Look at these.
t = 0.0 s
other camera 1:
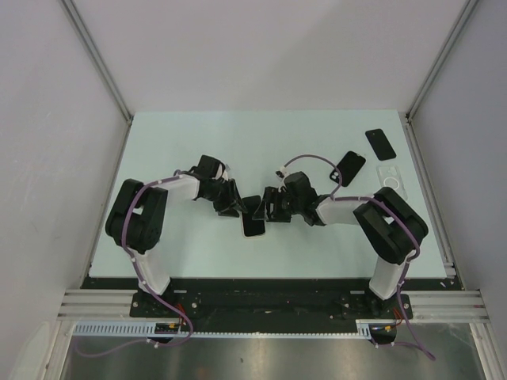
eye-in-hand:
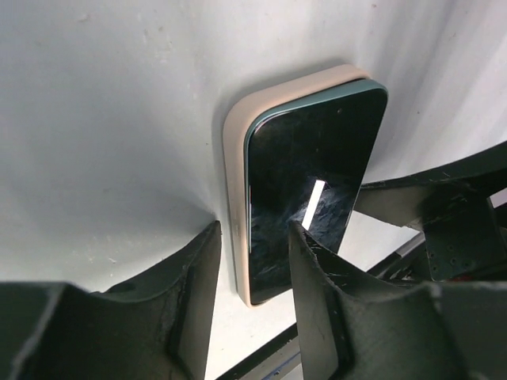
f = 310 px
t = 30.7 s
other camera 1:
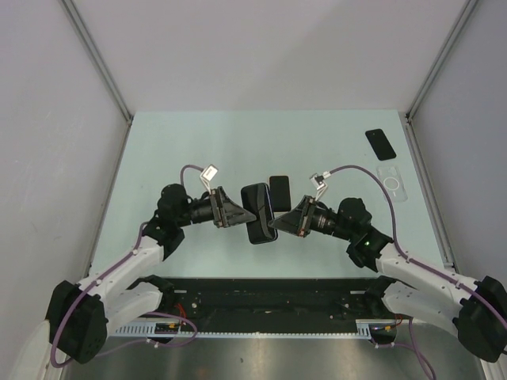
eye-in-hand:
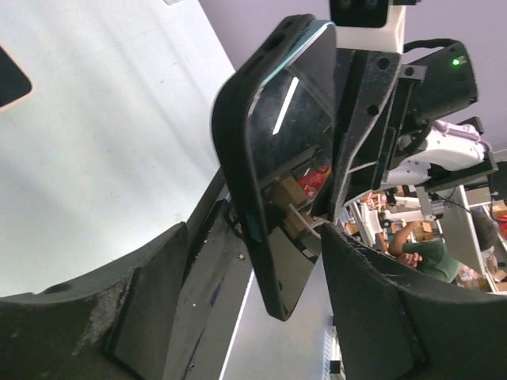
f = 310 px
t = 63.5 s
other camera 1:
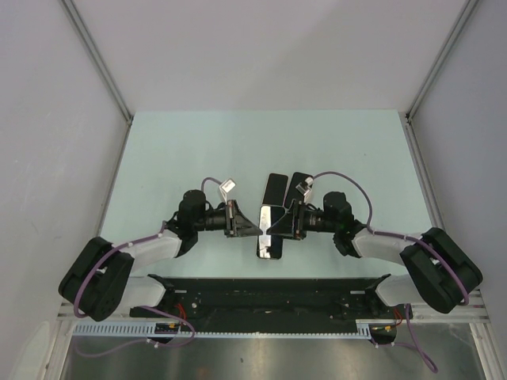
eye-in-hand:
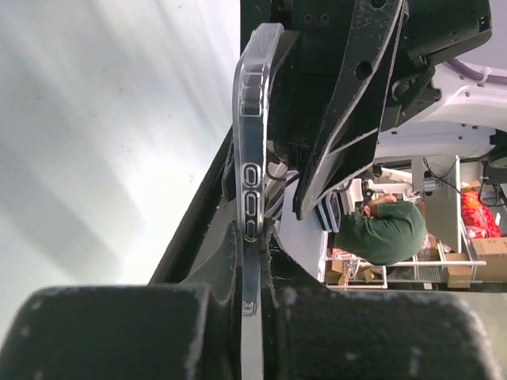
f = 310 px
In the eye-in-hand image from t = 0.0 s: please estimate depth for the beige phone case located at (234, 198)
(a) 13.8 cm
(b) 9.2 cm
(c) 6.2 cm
a
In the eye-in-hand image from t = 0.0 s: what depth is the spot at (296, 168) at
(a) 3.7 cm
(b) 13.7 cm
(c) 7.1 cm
b
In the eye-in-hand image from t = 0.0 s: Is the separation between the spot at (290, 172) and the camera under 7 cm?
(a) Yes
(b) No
b
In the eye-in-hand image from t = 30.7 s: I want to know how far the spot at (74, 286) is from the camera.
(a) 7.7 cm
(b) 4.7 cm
a
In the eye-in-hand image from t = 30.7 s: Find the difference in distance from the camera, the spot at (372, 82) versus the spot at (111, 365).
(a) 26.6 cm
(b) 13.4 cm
b
